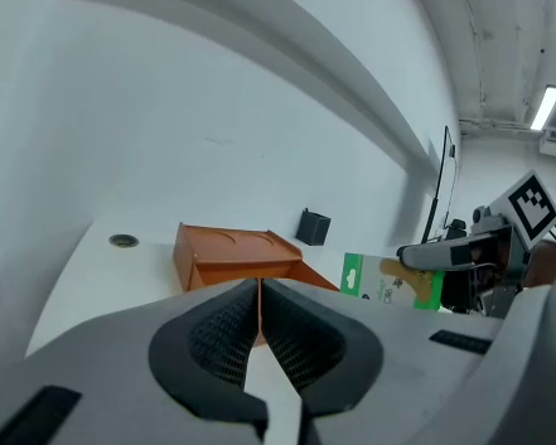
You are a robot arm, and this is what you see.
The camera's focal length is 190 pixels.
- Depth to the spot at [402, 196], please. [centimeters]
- around 160.0 cm
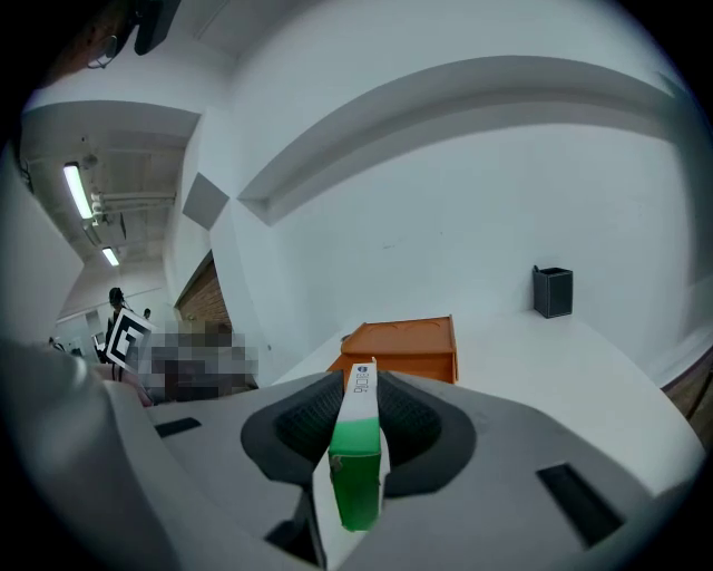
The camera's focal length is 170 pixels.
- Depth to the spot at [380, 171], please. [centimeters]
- around 52.0 cm
